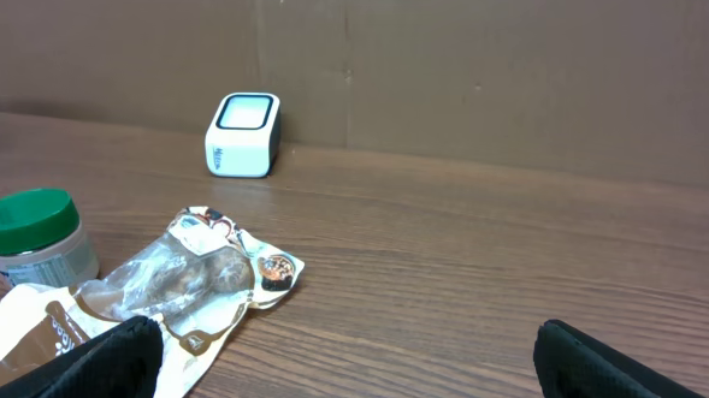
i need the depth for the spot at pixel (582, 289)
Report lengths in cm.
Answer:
about 36.5 cm
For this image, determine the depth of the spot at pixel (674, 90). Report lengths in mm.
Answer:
about 496 mm
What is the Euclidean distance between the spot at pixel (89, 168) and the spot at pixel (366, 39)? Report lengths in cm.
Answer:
about 44.9 cm
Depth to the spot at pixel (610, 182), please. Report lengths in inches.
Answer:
about 21.9 in
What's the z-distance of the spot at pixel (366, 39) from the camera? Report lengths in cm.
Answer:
about 55.9 cm
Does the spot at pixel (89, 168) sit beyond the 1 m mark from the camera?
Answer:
nope
